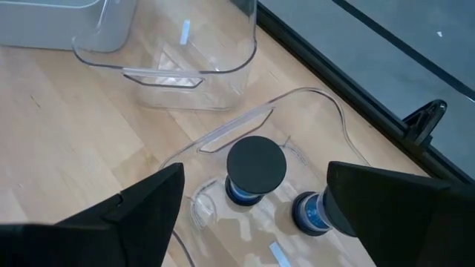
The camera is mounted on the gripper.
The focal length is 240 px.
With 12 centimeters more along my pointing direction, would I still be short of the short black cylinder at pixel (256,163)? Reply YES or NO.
NO

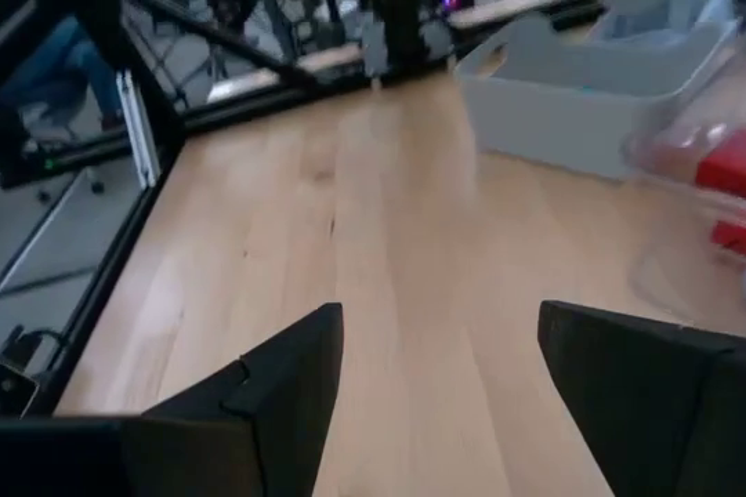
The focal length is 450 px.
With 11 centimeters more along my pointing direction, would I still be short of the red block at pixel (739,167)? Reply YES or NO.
YES

